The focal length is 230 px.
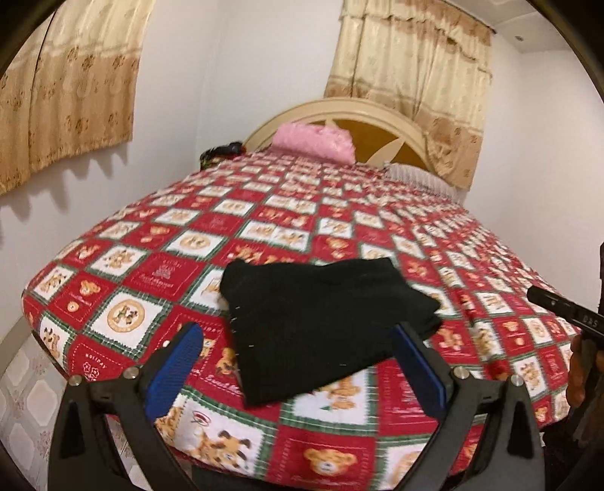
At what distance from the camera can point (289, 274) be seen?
0.282 metres

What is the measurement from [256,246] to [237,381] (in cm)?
25.2

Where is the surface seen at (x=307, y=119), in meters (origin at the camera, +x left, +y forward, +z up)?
(-0.096, 1.598, 1.099)

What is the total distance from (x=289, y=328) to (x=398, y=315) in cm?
13.8

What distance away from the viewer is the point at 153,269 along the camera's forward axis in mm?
294

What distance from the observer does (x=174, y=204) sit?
0.507 m

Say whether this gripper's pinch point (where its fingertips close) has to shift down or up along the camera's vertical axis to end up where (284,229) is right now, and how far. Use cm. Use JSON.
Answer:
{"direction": "up", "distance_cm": 9.5}

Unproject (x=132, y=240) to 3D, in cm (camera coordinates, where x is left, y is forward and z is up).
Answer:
(29.8, 34.5, 3.3)

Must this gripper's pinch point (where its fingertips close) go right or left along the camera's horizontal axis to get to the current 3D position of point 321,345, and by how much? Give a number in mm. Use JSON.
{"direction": "right", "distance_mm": 26}

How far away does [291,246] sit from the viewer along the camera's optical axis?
1.389 feet

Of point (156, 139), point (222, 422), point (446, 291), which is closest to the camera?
point (222, 422)

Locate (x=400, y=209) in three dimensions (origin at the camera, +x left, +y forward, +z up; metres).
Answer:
(-0.399, 0.800, 0.186)

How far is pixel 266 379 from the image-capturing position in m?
0.180

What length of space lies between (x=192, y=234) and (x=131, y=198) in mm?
1262

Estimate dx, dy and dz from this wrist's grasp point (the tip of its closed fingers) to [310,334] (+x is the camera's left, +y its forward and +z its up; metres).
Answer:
(-0.016, 0.090, -0.042)

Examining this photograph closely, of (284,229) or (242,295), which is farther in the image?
(284,229)

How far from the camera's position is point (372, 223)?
1.919 ft

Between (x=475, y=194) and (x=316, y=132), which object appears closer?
(x=316, y=132)

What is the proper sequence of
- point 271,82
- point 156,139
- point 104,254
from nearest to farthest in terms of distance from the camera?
point 104,254, point 156,139, point 271,82

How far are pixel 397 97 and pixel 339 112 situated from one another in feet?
1.771

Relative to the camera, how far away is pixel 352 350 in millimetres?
213

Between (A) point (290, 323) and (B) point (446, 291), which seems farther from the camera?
(B) point (446, 291)

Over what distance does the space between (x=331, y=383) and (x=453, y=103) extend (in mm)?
2225

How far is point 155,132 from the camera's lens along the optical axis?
1.224 meters

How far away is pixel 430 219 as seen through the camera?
0.784 metres

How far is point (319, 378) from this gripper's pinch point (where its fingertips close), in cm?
9.5

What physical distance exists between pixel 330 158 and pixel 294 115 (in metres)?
0.605
